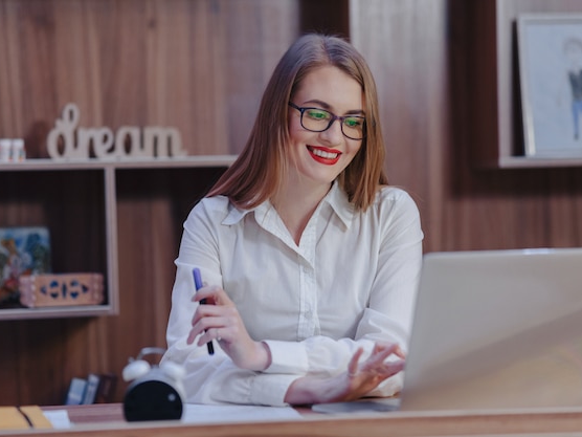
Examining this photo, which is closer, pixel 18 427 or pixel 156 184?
pixel 18 427

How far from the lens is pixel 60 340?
3.19 m

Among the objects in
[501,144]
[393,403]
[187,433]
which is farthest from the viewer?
[501,144]

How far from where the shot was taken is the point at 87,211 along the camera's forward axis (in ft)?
10.4

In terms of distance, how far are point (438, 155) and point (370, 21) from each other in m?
0.51

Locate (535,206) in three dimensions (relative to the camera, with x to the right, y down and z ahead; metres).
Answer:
(0.86, -0.04, 3.37)

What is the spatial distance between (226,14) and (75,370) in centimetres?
129

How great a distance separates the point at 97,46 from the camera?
3164 mm

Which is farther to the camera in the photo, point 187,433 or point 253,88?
point 253,88

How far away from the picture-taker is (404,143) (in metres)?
3.25

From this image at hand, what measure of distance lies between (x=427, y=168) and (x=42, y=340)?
1.42 meters

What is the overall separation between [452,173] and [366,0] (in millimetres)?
654

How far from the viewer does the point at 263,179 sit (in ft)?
6.40

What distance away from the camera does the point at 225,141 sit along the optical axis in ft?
10.6

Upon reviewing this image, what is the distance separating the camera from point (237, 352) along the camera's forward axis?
5.29 ft

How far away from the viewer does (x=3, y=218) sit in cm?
313

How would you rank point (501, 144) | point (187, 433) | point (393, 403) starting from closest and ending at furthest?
1. point (187, 433)
2. point (393, 403)
3. point (501, 144)

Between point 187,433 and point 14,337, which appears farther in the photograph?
point 14,337

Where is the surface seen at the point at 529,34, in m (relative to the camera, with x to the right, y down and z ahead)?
(0.80, -0.62, 3.22)

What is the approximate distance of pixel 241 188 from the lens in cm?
198

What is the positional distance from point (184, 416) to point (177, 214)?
6.09 feet

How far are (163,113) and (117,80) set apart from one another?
187 mm

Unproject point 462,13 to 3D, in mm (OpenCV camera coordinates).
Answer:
(589, -706, 3293)
